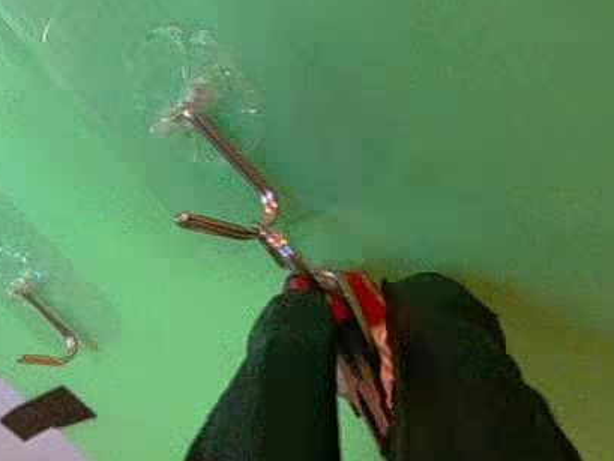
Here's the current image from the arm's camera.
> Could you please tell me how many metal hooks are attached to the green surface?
Two hooks
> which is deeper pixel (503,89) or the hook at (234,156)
hook at (234,156)
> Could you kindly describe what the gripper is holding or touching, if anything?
The gripper is holding a small object with red and shiny metallic parts.
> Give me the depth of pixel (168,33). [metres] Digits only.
0.094
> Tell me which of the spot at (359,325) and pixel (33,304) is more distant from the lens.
pixel (33,304)
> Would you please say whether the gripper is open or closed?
Closed on an object
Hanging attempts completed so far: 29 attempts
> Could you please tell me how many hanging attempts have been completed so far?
So far, 29 attempts have been completed.
